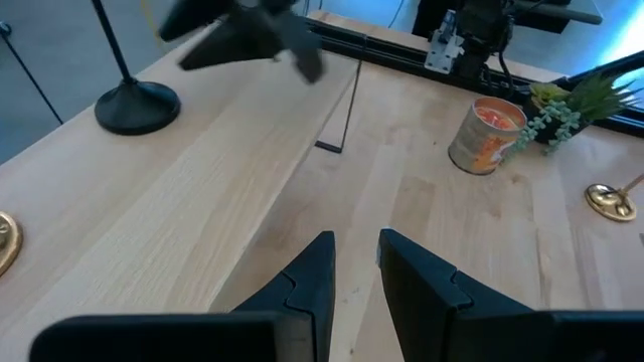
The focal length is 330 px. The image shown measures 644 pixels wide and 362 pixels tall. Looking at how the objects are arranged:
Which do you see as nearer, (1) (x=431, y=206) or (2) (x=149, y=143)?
(2) (x=149, y=143)

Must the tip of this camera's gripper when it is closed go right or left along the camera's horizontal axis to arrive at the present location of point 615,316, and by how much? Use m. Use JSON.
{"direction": "right", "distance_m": 0.021}

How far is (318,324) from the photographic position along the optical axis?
2.46 inches

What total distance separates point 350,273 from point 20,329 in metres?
0.276

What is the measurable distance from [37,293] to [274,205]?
0.482 feet

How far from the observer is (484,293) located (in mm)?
64

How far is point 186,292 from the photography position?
0.192 metres

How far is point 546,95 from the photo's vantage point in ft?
1.736

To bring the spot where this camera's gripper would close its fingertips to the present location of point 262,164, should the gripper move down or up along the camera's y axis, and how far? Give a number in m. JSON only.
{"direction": "up", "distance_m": 0.035}

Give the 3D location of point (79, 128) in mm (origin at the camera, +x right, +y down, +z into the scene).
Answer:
(-204, -47, 269)

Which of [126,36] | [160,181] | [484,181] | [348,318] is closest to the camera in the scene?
[160,181]

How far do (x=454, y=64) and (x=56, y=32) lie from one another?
2696 mm

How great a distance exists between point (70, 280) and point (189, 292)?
2.77 inches

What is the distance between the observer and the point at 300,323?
1.84 inches

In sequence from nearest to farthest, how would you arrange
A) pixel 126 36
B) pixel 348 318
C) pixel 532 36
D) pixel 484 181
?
pixel 348 318, pixel 484 181, pixel 532 36, pixel 126 36

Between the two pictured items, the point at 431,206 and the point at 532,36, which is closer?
the point at 431,206

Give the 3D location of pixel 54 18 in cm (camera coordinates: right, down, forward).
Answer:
(-191.9, -118.1, 229.4)

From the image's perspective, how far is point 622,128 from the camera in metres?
0.601

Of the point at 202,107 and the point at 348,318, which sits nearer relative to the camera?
the point at 202,107

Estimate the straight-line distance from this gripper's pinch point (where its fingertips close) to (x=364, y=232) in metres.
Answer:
0.302

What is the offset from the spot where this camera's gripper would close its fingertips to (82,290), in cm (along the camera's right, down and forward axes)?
(-15.1, 4.2, 7.8)

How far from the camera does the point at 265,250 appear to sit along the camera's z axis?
0.377m

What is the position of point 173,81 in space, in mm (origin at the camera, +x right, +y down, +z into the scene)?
(-151, -102, 323)

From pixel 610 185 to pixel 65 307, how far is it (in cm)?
68.3

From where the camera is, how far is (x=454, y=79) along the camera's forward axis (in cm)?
64.5

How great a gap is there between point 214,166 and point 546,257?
411 millimetres

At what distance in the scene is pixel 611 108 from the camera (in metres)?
0.485
